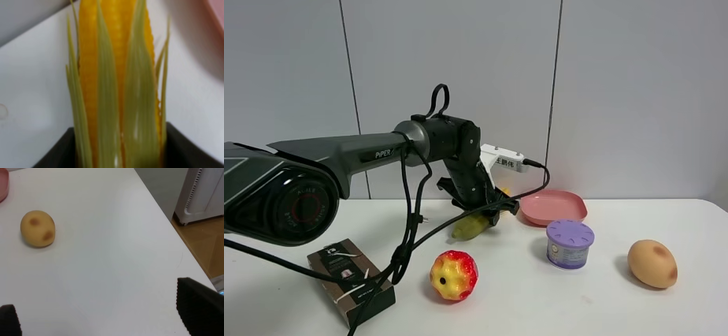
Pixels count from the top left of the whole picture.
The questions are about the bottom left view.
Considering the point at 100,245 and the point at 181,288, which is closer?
the point at 181,288

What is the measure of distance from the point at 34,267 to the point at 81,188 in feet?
1.07

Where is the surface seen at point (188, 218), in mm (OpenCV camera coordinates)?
(729, -257, 1676)

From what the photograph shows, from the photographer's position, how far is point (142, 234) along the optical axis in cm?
47.8

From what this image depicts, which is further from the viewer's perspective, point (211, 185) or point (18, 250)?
point (211, 185)

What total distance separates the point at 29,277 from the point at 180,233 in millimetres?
1569

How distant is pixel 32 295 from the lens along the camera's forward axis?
356mm

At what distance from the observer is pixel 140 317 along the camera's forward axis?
339 millimetres

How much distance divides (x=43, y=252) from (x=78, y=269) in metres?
0.10

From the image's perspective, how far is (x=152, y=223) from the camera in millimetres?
508

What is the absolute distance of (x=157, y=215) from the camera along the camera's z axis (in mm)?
533

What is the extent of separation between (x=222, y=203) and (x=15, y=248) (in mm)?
1804

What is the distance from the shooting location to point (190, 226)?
1763mm

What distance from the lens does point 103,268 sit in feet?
1.32

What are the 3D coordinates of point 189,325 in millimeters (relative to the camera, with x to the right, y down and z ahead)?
(50, 51, 113)

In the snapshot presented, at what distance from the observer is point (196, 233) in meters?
1.71

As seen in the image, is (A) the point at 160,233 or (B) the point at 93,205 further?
(B) the point at 93,205

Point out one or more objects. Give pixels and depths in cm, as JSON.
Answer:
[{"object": "tan potato", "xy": [38, 228], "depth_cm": 39.7}]
